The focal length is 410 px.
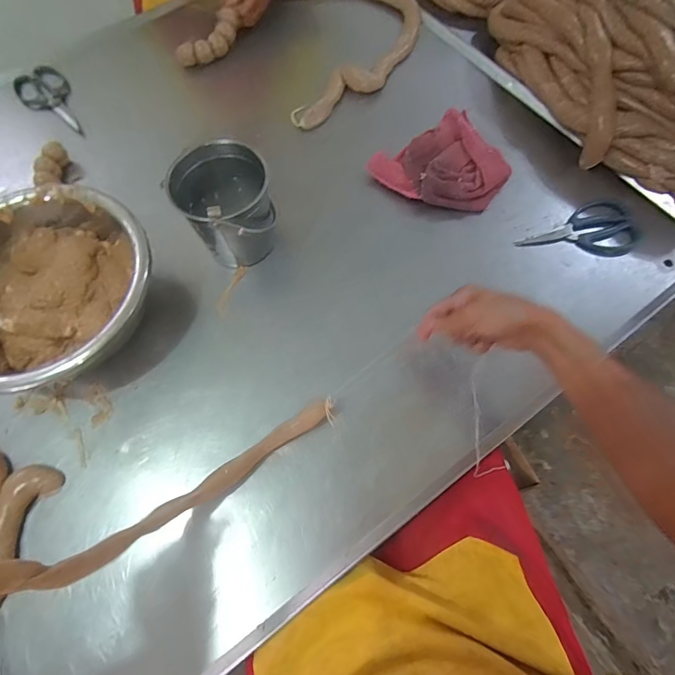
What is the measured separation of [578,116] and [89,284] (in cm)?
80.5

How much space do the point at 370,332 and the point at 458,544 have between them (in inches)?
11.83

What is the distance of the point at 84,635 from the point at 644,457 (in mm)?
607

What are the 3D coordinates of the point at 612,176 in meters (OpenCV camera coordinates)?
(0.466, -0.271, 0.692)

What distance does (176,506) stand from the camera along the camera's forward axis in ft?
1.463

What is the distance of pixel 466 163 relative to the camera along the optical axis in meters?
0.654

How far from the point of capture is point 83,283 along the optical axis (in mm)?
580

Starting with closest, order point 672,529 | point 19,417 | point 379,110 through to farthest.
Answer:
point 672,529 → point 19,417 → point 379,110

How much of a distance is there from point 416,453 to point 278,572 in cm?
22.2

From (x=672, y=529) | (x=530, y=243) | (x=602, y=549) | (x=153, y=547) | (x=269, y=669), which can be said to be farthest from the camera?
(x=602, y=549)

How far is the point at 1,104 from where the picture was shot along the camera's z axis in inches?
30.59

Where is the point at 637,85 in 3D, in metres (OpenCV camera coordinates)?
(0.460, -0.386, 0.628)

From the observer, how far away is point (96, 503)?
51.8cm

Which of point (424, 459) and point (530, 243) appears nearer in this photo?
point (424, 459)

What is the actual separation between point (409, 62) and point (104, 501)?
908mm

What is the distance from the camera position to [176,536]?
1.639 ft

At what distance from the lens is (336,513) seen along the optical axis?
0.510 m

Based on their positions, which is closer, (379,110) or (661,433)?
(661,433)

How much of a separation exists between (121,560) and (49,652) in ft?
0.372

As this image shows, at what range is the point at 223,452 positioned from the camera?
21.02 inches

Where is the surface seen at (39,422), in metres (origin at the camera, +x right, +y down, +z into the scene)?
(-0.405, 0.115, 0.556)

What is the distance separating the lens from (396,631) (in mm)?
423
